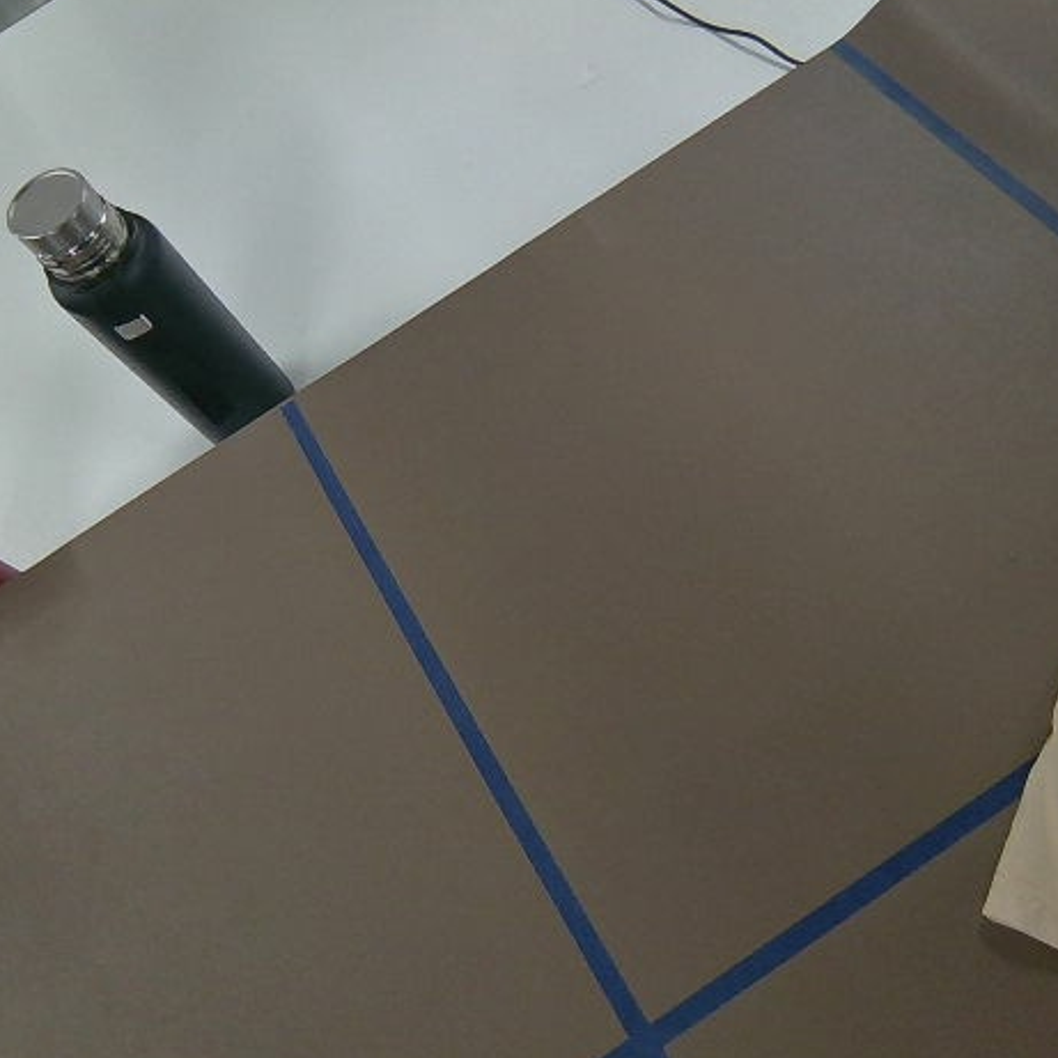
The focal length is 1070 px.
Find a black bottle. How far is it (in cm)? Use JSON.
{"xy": [113, 267], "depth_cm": 60.0}
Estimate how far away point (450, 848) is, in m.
0.500
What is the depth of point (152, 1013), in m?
0.499
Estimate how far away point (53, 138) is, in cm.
96.2
